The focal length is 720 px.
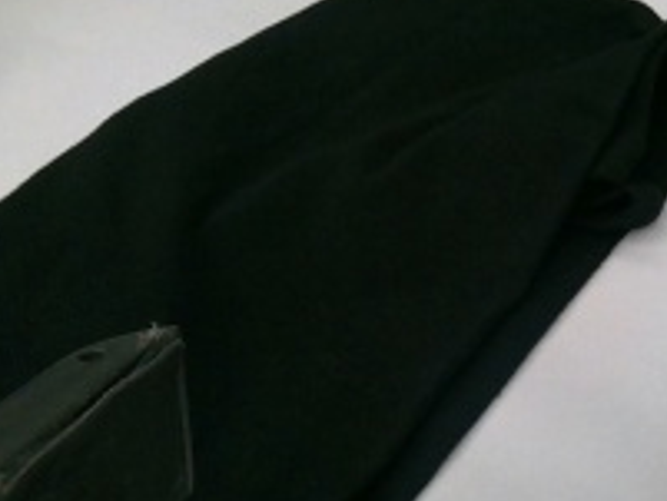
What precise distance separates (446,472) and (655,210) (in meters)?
0.105

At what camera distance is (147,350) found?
0.285 ft

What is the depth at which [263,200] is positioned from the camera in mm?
272

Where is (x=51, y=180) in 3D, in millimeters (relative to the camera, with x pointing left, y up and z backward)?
(112, 27, -320)

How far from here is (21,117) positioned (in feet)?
1.238

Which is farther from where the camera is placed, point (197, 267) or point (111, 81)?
point (111, 81)

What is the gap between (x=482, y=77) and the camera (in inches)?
11.45

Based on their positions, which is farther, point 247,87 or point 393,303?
point 247,87

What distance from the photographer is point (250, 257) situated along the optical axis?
251 mm

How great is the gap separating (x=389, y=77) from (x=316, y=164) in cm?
5.9

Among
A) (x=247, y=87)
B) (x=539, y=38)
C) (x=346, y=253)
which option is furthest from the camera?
(x=247, y=87)

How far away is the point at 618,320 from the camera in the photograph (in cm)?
19.2

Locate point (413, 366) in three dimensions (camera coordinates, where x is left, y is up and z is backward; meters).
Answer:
(-0.022, -0.032, -0.199)

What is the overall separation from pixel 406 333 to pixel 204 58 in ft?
0.718

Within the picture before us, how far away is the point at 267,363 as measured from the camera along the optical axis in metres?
0.215

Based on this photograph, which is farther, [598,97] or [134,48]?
[134,48]

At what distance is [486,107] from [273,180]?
8.4 centimetres

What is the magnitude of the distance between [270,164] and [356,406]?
122 mm

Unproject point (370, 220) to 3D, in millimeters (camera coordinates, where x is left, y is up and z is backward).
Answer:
(-13, 10, -248)

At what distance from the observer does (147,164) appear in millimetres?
311

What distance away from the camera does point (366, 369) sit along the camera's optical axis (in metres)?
0.203

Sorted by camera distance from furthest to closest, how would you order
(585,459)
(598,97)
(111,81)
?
(111,81) > (598,97) > (585,459)

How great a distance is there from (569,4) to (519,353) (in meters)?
0.171
